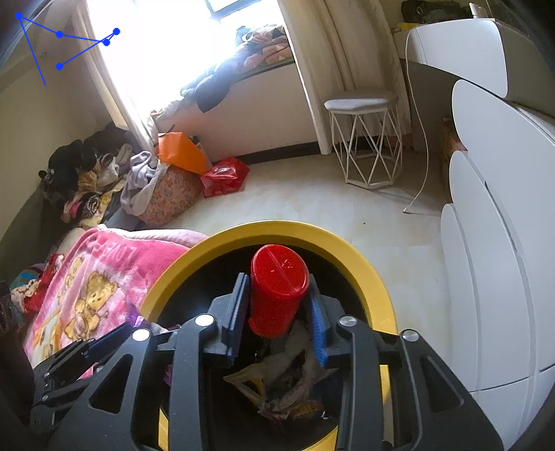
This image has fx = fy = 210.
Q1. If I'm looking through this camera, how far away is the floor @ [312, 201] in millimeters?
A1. 1076 millimetres.

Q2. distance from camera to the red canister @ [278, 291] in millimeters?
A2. 97 millimetres.

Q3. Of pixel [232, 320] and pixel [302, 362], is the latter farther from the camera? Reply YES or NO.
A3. YES.

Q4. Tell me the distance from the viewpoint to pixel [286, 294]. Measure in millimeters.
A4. 96 millimetres.

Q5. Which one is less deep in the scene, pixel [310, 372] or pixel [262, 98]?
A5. Pixel [310, 372].

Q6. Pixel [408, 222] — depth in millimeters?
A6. 763 millimetres.

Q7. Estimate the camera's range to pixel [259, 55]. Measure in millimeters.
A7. 947 millimetres.

